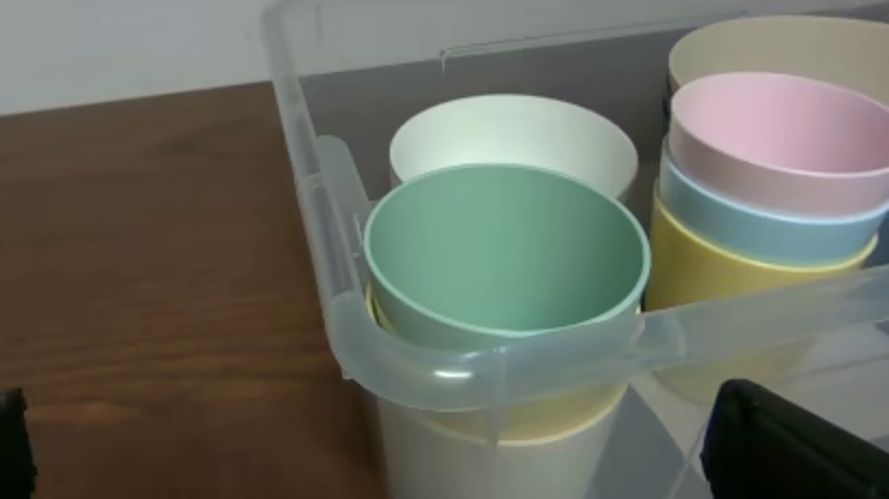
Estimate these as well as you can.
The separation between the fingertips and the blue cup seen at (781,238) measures 20 cm.
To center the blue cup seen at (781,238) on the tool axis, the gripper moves 14 cm right and 5 cm down.
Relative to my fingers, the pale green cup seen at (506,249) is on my right.
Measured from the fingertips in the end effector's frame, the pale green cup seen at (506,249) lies 5 cm right, 5 cm down and 13 cm forward.
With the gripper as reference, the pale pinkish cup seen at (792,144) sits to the right.
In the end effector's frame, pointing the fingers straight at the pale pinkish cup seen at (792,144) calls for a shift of 17 cm right and 4 cm down.
